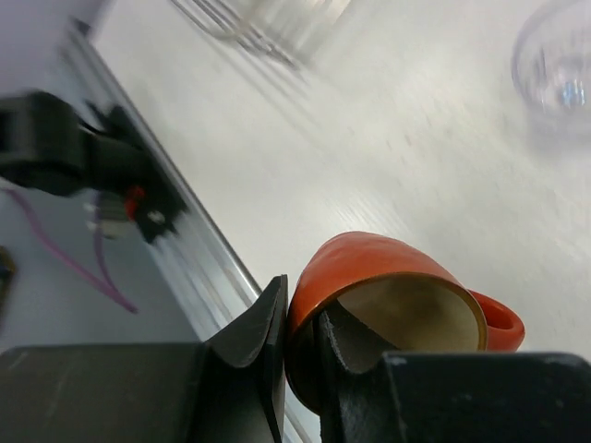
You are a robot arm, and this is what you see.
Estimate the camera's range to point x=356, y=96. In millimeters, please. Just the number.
303
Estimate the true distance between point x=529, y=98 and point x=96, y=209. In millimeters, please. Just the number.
484
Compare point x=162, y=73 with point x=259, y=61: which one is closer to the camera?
point x=259, y=61
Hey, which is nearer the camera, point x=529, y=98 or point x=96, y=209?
point x=529, y=98
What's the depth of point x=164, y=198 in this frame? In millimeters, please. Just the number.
416
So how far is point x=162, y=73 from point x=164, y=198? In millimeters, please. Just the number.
159
